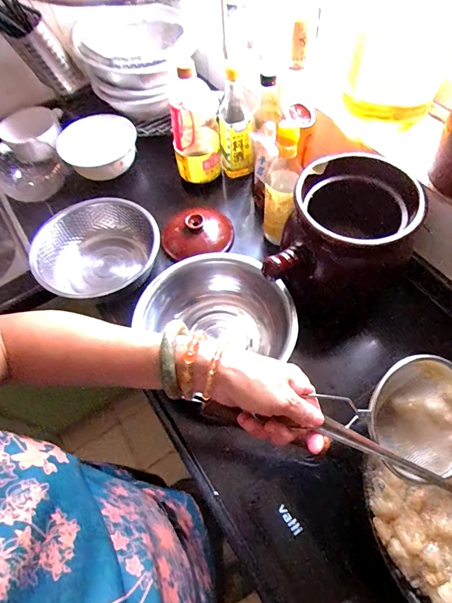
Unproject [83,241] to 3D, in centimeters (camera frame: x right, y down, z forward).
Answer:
(-30.4, -12.8, 78.5)

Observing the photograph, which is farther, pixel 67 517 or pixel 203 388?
pixel 203 388

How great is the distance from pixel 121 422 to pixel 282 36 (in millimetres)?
1380

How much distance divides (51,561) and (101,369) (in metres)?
0.17

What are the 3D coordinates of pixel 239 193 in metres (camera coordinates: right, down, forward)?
(0.033, -0.258, 0.882)

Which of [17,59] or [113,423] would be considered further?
[113,423]

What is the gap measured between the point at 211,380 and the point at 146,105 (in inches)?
29.98

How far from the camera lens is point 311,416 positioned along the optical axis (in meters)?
0.35

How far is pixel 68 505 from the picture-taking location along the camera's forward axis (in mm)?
234

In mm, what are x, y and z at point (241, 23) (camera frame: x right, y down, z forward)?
(33, -604, 801)

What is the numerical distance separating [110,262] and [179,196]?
257 mm

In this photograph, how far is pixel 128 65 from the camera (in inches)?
28.19

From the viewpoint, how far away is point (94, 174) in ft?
2.77

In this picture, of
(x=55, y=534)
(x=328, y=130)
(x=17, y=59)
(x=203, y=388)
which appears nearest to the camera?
(x=55, y=534)

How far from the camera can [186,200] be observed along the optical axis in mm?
922

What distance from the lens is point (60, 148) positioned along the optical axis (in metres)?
0.89

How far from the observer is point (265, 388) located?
32.6 centimetres

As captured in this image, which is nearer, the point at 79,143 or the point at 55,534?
the point at 55,534

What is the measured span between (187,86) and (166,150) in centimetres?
14.3

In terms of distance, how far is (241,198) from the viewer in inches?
34.78

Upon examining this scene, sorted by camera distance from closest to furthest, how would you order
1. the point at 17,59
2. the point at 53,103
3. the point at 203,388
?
1. the point at 203,388
2. the point at 17,59
3. the point at 53,103

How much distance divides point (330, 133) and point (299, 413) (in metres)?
0.59

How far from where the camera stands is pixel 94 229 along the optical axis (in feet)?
2.59
